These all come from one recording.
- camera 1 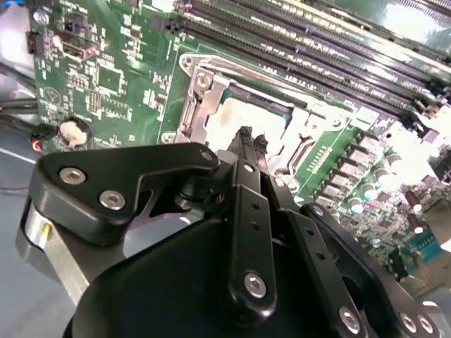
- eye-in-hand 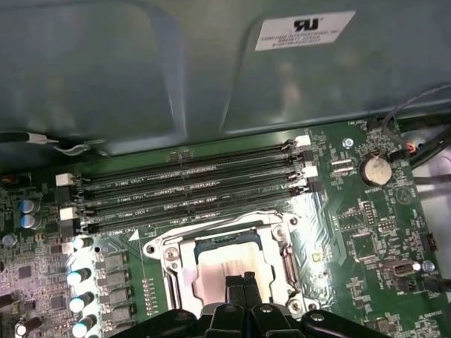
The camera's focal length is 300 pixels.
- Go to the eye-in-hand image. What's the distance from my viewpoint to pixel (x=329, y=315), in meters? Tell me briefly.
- Measured from the camera, pixel (x=329, y=315) is 0.108 metres away.
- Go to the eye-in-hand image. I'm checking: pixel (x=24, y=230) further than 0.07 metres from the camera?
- Yes
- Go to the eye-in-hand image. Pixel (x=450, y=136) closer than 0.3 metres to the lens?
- Yes
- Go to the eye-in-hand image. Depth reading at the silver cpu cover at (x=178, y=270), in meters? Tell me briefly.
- The silver cpu cover at (x=178, y=270) sits 0.179 metres from the camera.
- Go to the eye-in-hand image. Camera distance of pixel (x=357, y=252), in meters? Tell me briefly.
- Seen from the camera, pixel (x=357, y=252) lies at a depth of 0.197 metres.
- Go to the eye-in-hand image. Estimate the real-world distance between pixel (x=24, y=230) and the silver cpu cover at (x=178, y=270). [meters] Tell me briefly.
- Straight-line distance, pixel (x=24, y=230) to the silver cpu cover at (x=178, y=270): 0.097 metres.
